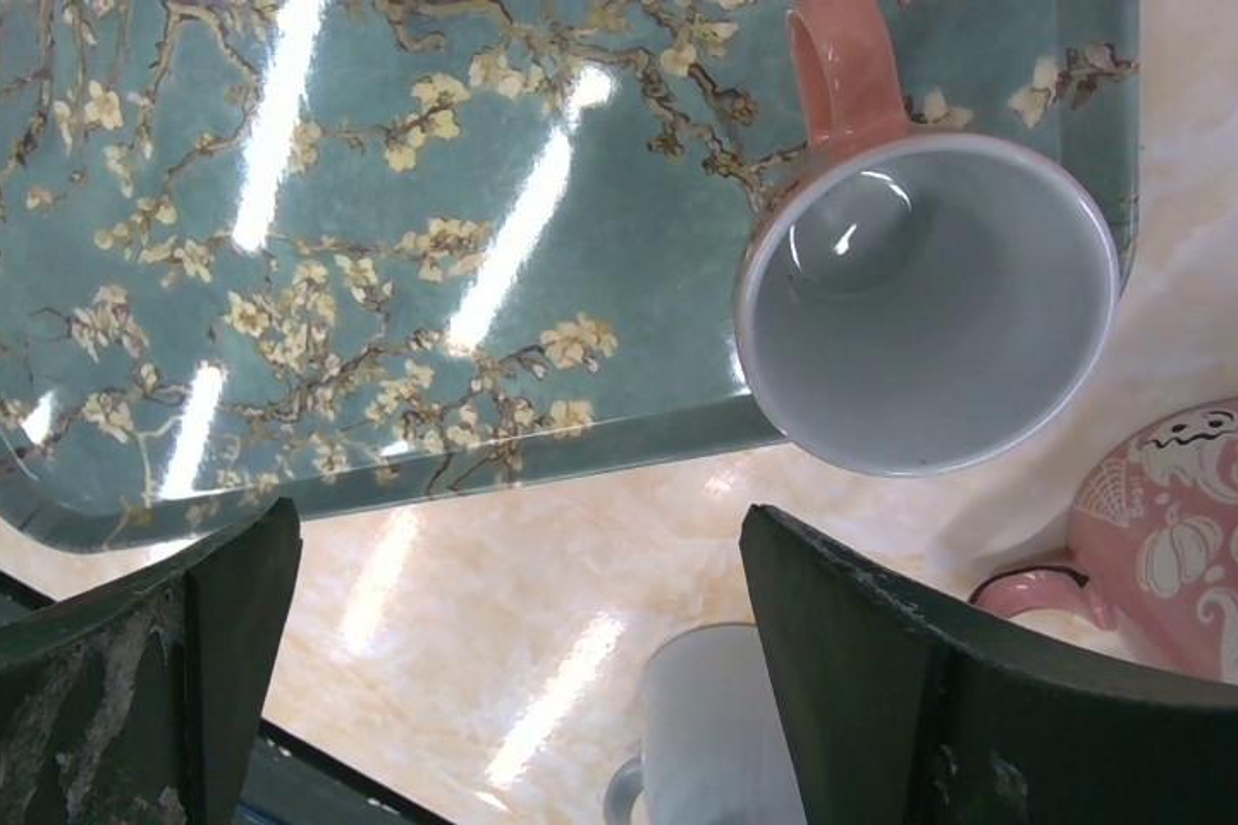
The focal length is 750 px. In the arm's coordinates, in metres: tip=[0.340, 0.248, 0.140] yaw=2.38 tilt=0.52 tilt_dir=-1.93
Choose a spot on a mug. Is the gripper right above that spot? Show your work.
Mug: pixel (927, 293)
Where the gripper would land: (601, 349)
Gap right in the picture ≈ 0.092 m
Gap up in the picture ≈ 0.031 m
Picture right, in the arm's axes = (cos(yaw), sin(yaw)) = (cos(2.38), sin(2.38)) = (-0.724, 0.690)
Picture up, in the arm's axes = (-sin(yaw), cos(yaw)) = (-0.690, -0.724)
Move = gap right × picture right + gap up × picture up = 0.092 × (-0.724, 0.690) + 0.031 × (-0.690, -0.724) = (-0.088, 0.041) m
Target = tip + move = (0.340, 0.248) + (-0.088, 0.041) = (0.252, 0.289) m
Distance to move = √((-0.088)² + 0.041²) = 0.097 m
Lined up (within 0.02 m)? 0.097 ≥ 0.02, so no
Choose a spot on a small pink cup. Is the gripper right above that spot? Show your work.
Small pink cup: pixel (1159, 576)
Where the gripper would land: (601, 349)
Gap right in the picture ≈ 0.161 m
Gap up in the picture ≈ -0.040 m
Picture right, in the arm's axes = (cos(yaw), sin(yaw)) = (cos(2.38), sin(2.38)) = (-0.724, 0.690)
Picture up, in the arm's axes = (-sin(yaw), cos(yaw)) = (-0.690, -0.724)
Move = gap right × picture right + gap up × picture up = 0.161 × (-0.724, 0.690) + (-0.040) × (-0.690, -0.724) = (-0.089, 0.140) m
Target = tip + move = (0.340, 0.248) + (-0.089, 0.140) = (0.251, 0.388) m
Distance to move = √((-0.089)² + 0.140²) = 0.166 m
Lined up (within 0.02 m)? 0.166 ≥ 0.02, so no
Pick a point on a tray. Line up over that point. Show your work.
Tray: pixel (258, 250)
Where the gripper would land: (601, 349)
Gap right in the picture ≈ -0.125 m
Gap up in the picture ≈ 0.028 m
Picture right, in the arm's axes = (cos(yaw), sin(yaw)) = (cos(2.38), sin(2.38)) = (-0.724, 0.690)
Picture up, in the arm's axes = (-sin(yaw), cos(yaw)) = (-0.690, -0.724)
Move = gap right × picture right + gap up × picture up = -0.125 × (-0.724, 0.690) + 0.028 × (-0.690, -0.724) = (0.071, -0.107) m
Target = tip + move = (0.340, 0.248) + (0.071, -0.107) = (0.411, 0.141) m
Distance to move = √(0.071² + (-0.107)²) = 0.128 m
Lined up to begin with (within 0.02 m)? 0.128 ≥ 0.02, so no
